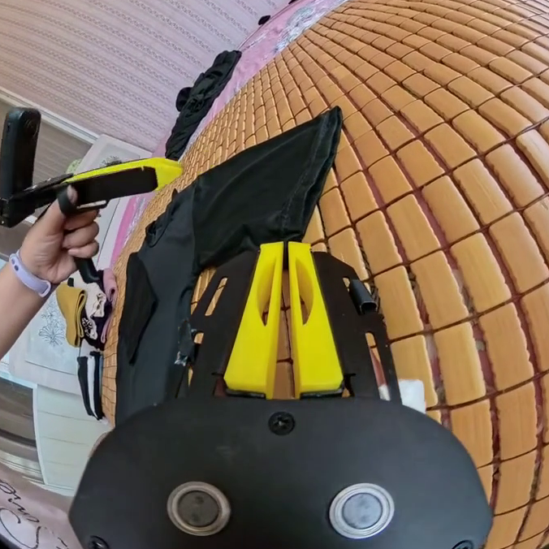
> Is point x=397, y=299 more distant from the camera than 200 mm?
a. No
b. Yes
a. No
> Tell me how far into the scene point x=365, y=92 sits, measured from the camera.
a. 502 mm
b. 155 mm
c. 279 mm
b. 155 mm
> Is point x=244, y=217 nearer the camera than point x=439, y=77, or is it the reverse?
a. point x=244, y=217
b. point x=439, y=77
b. point x=439, y=77
> Depth reading at point x=430, y=164?
a. 105 mm
b. 429 mm
c. 168 mm
d. 269 mm
a. 105 mm
> Report the point-to-point distance between point x=362, y=361 and point x=462, y=258.
a. 137 mm
b. 74 mm
c. 255 mm
b. 74 mm
> If you measured straight from point x=365, y=92 to point x=397, y=299 with a ruler, what would you get?
a. 268 mm
b. 184 mm
b. 184 mm
> Measure the straight-line distance from point x=439, y=77 to point x=244, y=217.
a. 386 mm
b. 676 mm
c. 220 mm
d. 126 mm
c. 220 mm
> How far into the scene is point x=362, y=361, counting from the camera?
a. 65 mm
b. 33 mm
a. 65 mm
